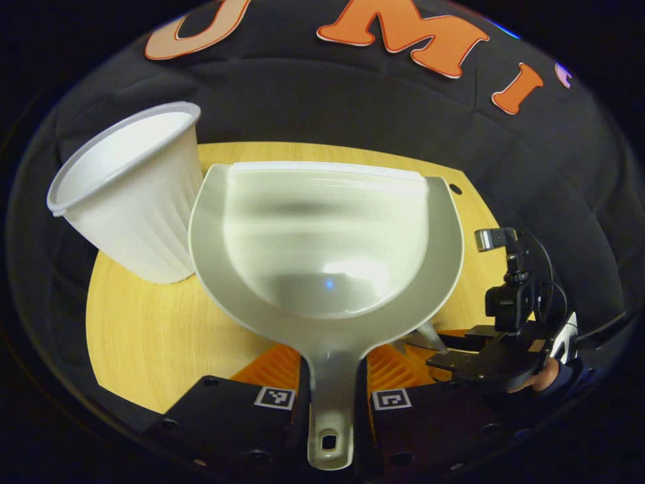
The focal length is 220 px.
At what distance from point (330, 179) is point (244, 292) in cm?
11.4

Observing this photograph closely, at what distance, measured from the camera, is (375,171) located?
0.16 meters

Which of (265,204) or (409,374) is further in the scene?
(265,204)

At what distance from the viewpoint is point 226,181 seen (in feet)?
0.50

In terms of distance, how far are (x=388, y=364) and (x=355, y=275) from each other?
8.3 centimetres

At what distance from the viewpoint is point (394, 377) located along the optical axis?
8.0 centimetres

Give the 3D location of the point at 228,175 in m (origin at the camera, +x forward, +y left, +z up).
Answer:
(0.153, 0.076, 0.061)

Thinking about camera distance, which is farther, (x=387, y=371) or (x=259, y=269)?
(x=259, y=269)

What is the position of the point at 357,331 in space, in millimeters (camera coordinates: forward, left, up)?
(129, -23, -66)

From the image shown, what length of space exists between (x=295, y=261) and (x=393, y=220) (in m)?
0.09

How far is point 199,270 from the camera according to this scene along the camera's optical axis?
0.12 metres

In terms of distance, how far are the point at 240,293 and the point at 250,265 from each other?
0.03 metres

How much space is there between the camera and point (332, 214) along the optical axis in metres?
0.17

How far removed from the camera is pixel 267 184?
0.16 m

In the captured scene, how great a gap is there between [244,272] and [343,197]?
10.1cm

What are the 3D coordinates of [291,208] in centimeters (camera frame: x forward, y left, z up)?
(16.4, 2.4, 3.0)

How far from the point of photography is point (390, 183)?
0.530 ft

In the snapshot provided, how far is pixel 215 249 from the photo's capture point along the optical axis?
0.14 m

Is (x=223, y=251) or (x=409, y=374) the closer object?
(x=409, y=374)

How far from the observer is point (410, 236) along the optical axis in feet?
0.54

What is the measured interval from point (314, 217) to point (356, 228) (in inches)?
1.38
